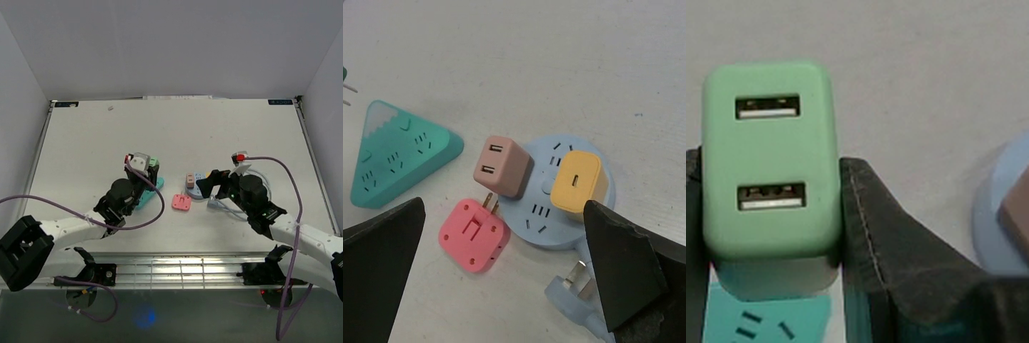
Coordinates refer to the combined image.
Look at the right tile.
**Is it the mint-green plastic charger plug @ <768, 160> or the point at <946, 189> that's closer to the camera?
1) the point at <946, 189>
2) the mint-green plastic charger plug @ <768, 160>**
2

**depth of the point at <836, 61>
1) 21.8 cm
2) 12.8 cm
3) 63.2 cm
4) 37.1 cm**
4

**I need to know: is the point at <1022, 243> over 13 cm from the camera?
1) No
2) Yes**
2

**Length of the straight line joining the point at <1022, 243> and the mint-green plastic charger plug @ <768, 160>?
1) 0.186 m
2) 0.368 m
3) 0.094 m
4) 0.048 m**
1

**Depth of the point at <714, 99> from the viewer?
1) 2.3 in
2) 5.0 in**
2

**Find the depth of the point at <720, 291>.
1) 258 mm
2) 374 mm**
1

